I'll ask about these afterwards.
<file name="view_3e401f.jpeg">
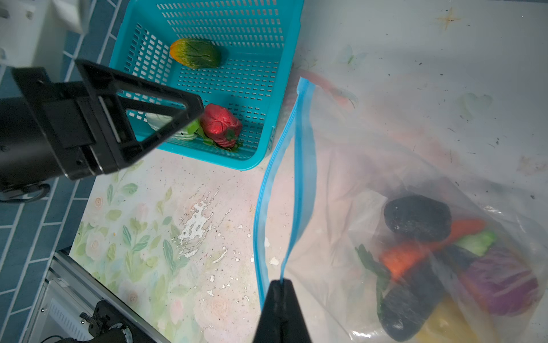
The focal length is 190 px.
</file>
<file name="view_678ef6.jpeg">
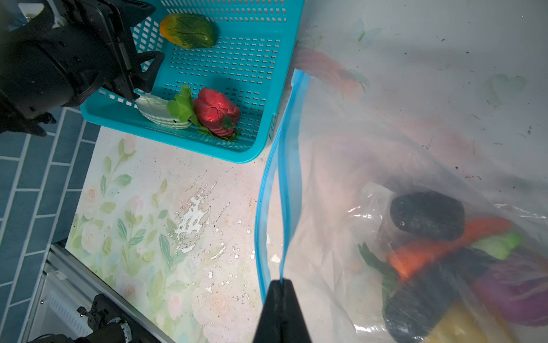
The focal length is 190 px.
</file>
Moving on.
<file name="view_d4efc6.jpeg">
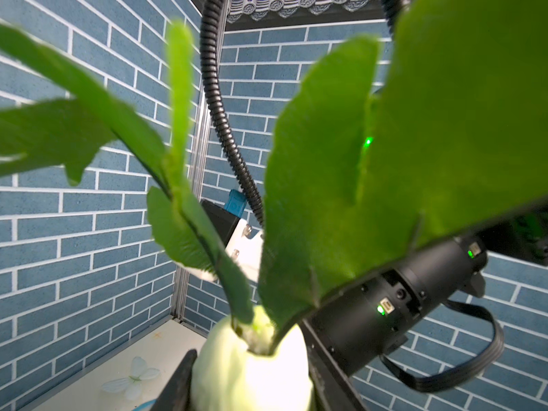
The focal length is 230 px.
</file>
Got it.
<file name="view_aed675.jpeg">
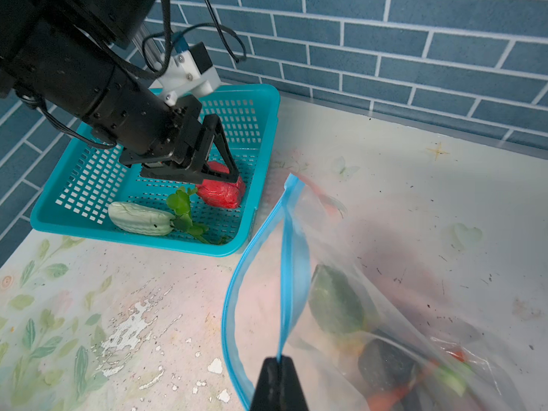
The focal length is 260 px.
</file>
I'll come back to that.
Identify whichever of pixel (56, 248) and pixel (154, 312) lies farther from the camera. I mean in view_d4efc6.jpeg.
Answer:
pixel (154, 312)
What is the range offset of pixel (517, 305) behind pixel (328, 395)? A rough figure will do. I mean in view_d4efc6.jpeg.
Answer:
~44 cm
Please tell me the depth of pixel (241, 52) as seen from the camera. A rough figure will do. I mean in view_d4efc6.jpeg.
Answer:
~67 cm
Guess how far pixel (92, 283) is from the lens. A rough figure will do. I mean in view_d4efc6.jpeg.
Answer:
~46 cm
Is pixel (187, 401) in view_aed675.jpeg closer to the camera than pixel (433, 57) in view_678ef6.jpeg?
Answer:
nope
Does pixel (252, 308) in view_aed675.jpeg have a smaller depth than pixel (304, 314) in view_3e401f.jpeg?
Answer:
nope
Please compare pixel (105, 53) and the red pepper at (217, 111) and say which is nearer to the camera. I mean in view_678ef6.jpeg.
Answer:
pixel (105, 53)
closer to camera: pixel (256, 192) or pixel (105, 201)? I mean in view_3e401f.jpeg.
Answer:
pixel (256, 192)
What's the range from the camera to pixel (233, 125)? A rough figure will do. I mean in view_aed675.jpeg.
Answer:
~47 cm
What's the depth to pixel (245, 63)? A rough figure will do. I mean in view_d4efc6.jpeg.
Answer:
~67 cm
